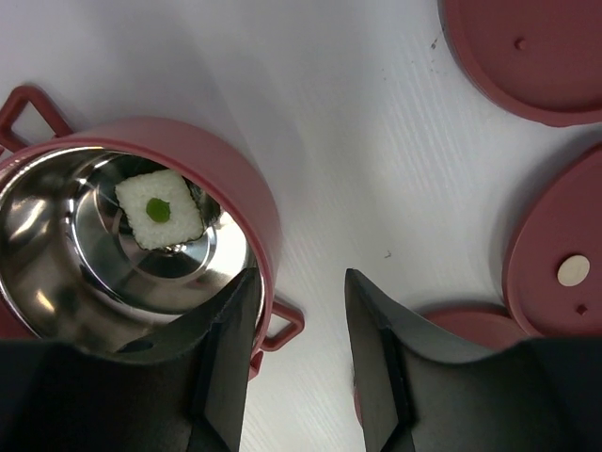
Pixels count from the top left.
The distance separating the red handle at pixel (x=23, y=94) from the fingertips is 7.1 inches.
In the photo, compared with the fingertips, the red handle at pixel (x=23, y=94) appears higher.
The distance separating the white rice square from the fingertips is 3.6 inches.
